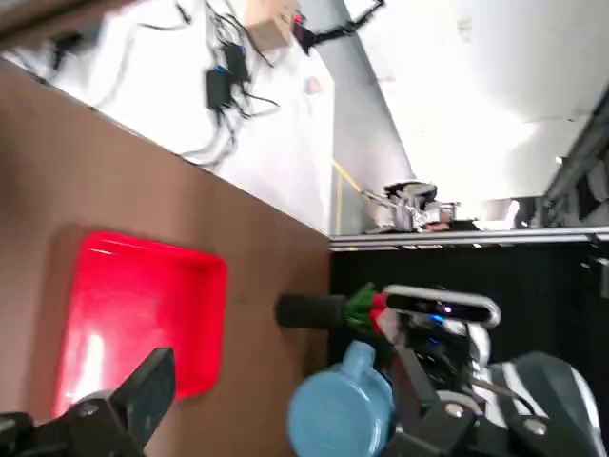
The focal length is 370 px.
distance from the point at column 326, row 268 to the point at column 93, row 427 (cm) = 133.0
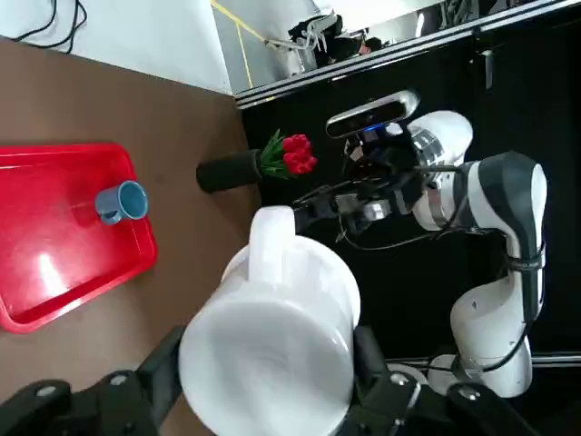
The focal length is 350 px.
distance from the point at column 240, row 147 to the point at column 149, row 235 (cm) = 66.1
